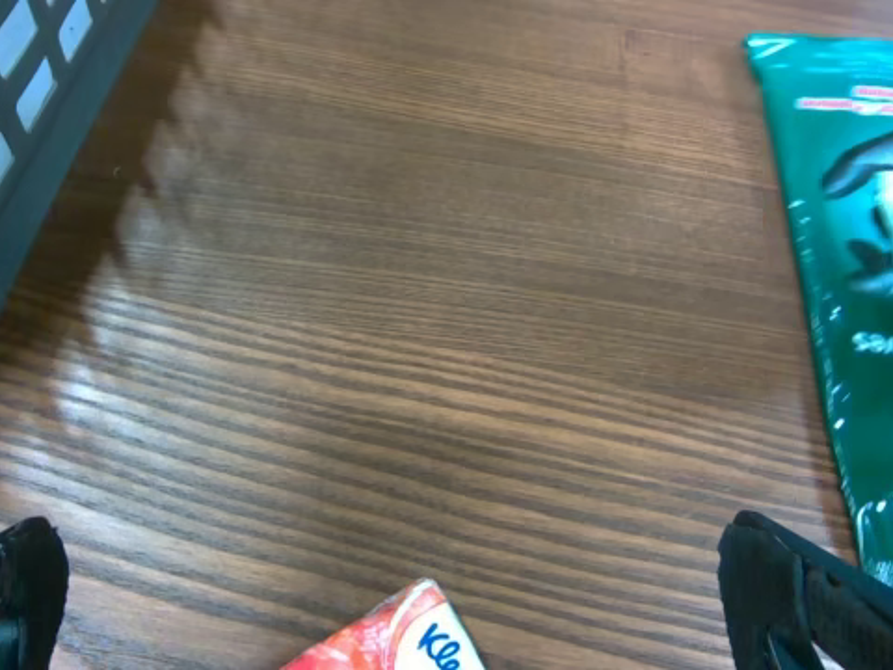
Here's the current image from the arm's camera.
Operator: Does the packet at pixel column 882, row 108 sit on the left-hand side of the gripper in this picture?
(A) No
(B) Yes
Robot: A
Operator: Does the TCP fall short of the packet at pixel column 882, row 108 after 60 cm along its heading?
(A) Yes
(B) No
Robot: B
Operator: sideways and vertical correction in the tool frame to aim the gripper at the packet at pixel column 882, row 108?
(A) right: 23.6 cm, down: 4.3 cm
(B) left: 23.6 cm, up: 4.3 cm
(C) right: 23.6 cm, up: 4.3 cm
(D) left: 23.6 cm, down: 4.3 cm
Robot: C
